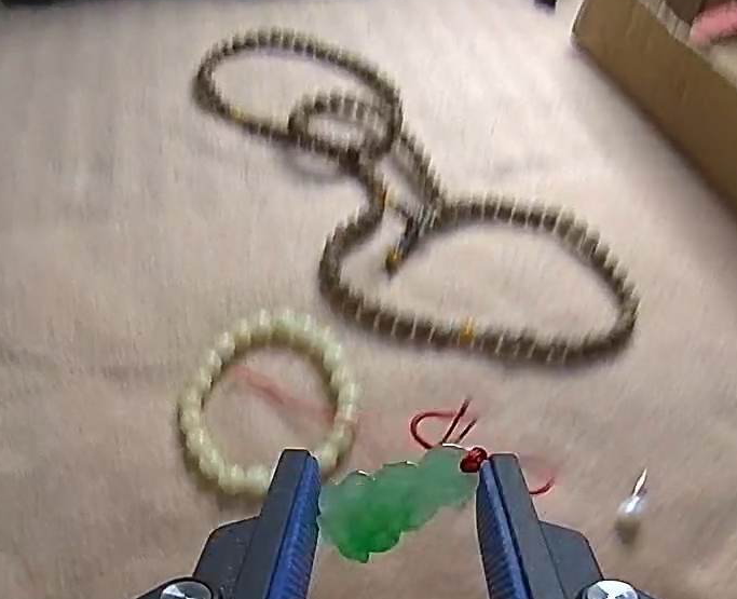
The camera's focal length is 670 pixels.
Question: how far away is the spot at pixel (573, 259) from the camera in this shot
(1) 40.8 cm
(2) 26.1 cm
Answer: 2

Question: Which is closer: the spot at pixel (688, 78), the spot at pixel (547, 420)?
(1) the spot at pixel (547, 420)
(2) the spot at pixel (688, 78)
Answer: 1

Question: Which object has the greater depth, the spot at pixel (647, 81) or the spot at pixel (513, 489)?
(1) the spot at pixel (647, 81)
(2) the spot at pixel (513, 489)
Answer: 1

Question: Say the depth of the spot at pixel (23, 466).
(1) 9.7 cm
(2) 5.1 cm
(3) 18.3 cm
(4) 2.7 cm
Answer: 3

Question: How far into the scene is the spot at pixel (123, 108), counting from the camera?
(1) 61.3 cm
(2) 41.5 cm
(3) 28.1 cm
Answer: 3

